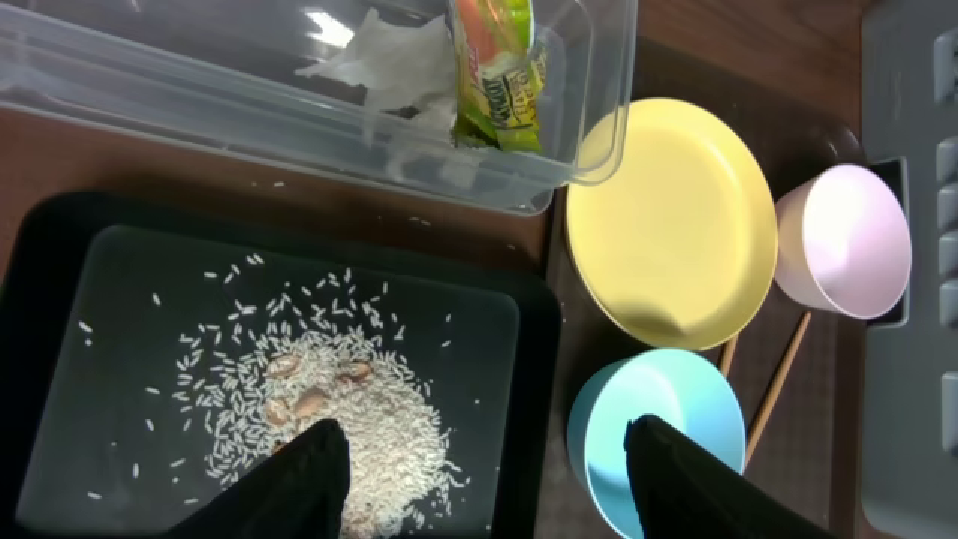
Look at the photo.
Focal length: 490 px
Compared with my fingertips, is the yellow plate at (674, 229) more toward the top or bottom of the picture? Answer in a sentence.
The yellow plate at (674, 229) is closer to the top edge than the fingertips.
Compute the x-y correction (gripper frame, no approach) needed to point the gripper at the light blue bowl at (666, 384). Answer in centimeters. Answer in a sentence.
Aligning the claw with the light blue bowl at (666, 384) in the gripper's own frame takes 12.7cm to the right and 14.4cm down.
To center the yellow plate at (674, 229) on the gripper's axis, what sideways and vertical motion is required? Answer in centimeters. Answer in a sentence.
The sideways and vertical offset from the gripper's axis to the yellow plate at (674, 229) is 14.5cm to the right and 6.2cm down.
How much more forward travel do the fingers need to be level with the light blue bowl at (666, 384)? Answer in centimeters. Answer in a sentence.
To be level with the light blue bowl at (666, 384), the gripper must still advance 19.5cm.
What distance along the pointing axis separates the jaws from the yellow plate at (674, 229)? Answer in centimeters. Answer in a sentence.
The gripper's remaining advance to be level with the yellow plate at (674, 229) is 27.5cm.
